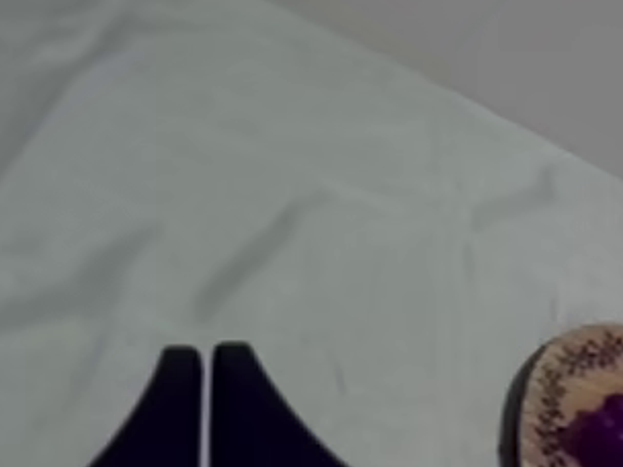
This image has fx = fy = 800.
<question>Estimate the distance from the camera to the spot at (312, 152).</question>
<answer>Looks like 53.0 cm.</answer>
<question>Distance of the spot at (93, 35) from the lens?</question>
<answer>52.2 cm, roughly.</answer>
<question>what's the real distance the spot at (312, 152) to the spot at (613, 318)</question>
<answer>Approximately 25.0 cm.</answer>
<question>the depth at the spot at (27, 150)?</question>
<answer>Looks like 42.0 cm.</answer>
<question>Measure the spot at (548, 375) to the spot at (93, 35), straight line.</question>
<answer>About 37.1 cm.</answer>
<question>Which of the spot at (439, 136) and the spot at (117, 357) is at the front, depth-wise?</question>
<answer>The spot at (117, 357), by the look of it.</answer>
<question>Which is the far one, the spot at (613, 318) or the spot at (548, 375)?</question>
<answer>The spot at (613, 318) sits farther back.</answer>
